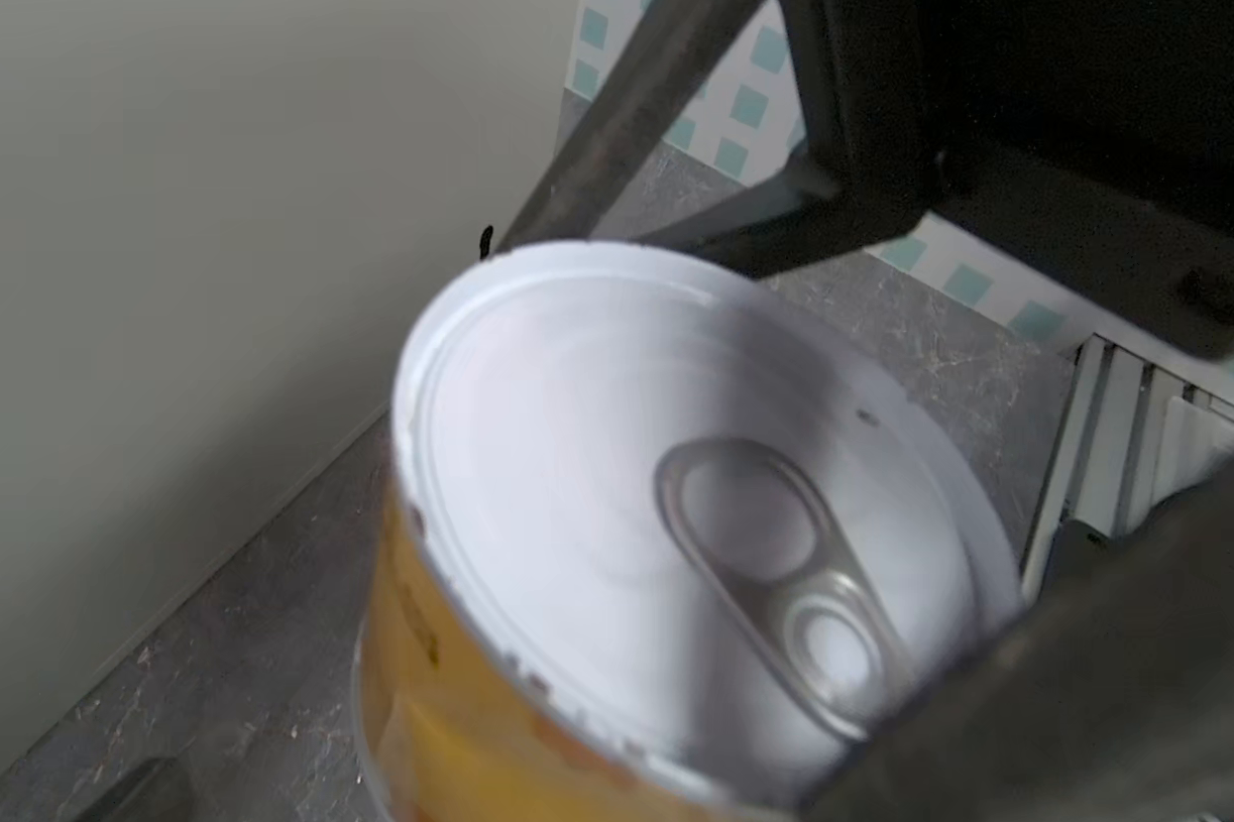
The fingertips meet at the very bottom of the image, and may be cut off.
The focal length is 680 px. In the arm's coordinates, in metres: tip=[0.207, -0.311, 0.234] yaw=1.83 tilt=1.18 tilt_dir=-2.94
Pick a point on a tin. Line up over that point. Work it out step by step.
Tin: pixel (695, 548)
Where the gripper would land: (517, 805)
Gap right in the image ≈ 0.014 m
Gap up in the image ≈ 0.013 m
Image right, in the arm's axes = (cos(yaw), sin(yaw)) = (cos(1.83), sin(1.83)) = (-0.256, 0.967)
Image up, in the arm's axes = (-sin(yaw), cos(yaw)) = (-0.967, -0.256)
Move = gap right × image right + gap up × image up = 0.014 × (-0.256, 0.967) + 0.013 × (-0.967, -0.256) = (-0.016, 0.010) m
Goal = tip + move = (0.207, -0.311) + (-0.016, 0.010) = (0.191, -0.301) m
Distance to move = √((-0.016)² + 0.010²) = 0.019 m
Lined up to begin with (within 0.02 m)? 0.019 < 0.02, so yes
